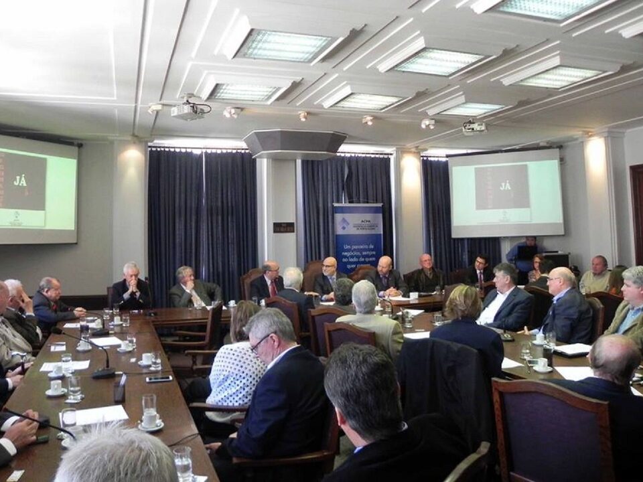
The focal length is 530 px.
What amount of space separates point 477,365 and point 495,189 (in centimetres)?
653

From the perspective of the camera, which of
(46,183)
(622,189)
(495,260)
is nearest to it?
(46,183)

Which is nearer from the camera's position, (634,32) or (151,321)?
(634,32)

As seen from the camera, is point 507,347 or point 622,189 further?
point 622,189

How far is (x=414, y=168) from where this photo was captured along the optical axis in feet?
29.6

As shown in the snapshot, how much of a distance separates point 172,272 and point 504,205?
5359 millimetres

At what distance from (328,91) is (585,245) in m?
5.52

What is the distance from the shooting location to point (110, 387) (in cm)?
281

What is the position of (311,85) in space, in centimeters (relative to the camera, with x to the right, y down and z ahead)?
(-10, -154, 525)

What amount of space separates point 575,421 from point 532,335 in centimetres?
217

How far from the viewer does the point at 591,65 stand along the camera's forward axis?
4.80 metres

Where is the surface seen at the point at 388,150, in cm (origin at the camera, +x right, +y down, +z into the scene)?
(114, -155, 907)

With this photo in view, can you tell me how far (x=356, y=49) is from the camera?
432 cm

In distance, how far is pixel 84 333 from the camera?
4398 millimetres

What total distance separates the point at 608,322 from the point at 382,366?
4.14m

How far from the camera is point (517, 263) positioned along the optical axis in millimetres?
8914

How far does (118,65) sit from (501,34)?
10.2 feet

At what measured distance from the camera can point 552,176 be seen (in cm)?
837

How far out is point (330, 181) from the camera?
884 cm

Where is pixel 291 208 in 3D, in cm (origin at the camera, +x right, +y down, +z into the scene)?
(-46, -50, 823)

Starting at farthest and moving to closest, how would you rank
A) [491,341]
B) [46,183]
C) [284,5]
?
[46,183]
[284,5]
[491,341]

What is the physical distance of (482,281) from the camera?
8609mm

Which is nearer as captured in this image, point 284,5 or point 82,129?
point 284,5
